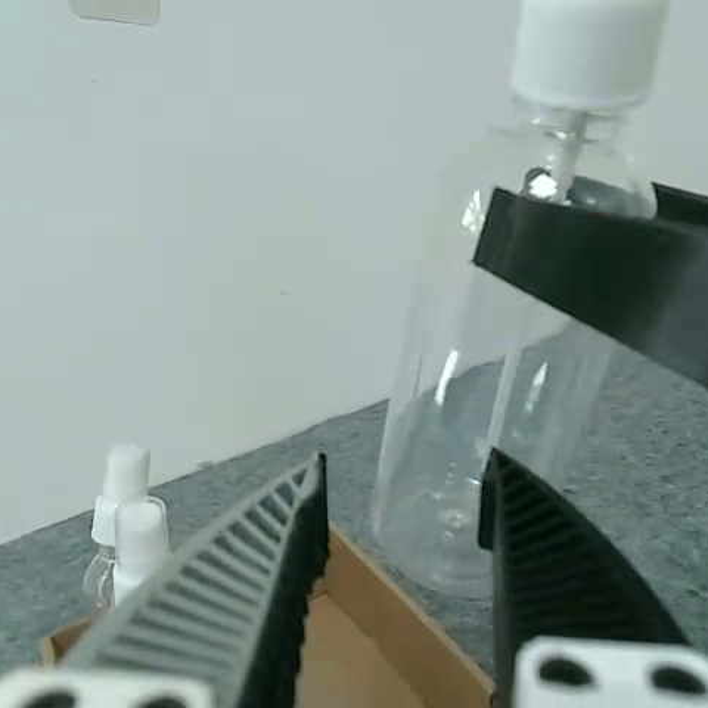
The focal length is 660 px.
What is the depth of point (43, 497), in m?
0.48
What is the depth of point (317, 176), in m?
0.55
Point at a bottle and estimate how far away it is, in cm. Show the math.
Location: (127, 460)
Opposite edges: (91, 604), (136, 446)
Size in the image = √((136 - 91)² + (604 - 446)²) = 164 px
Actual size ≈ 7.6 cm
Distance from the camera = focal length × actual size / size in the image = 660 × 7.6 / 164 = 30.6 cm
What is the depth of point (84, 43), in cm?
42.5
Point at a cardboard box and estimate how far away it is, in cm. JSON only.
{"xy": [376, 652], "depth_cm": 36.0}
